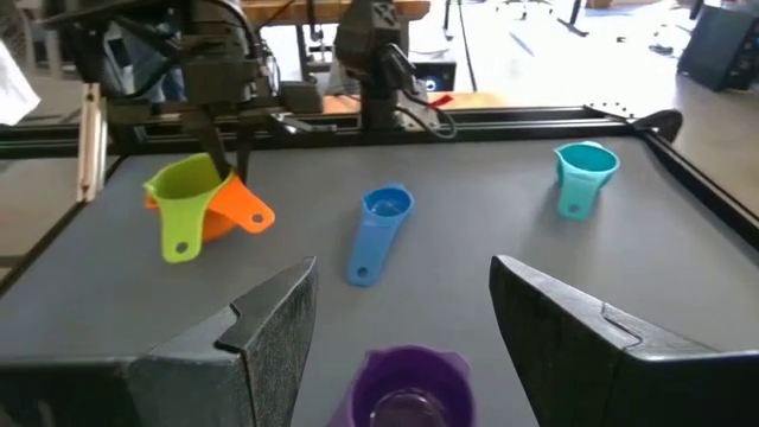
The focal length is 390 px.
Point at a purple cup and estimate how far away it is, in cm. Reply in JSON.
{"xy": [409, 390], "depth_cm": 26.4}
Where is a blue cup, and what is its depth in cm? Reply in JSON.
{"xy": [588, 161], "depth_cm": 46.5}
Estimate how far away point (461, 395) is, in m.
0.23
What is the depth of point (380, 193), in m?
0.43
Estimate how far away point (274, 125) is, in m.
0.53
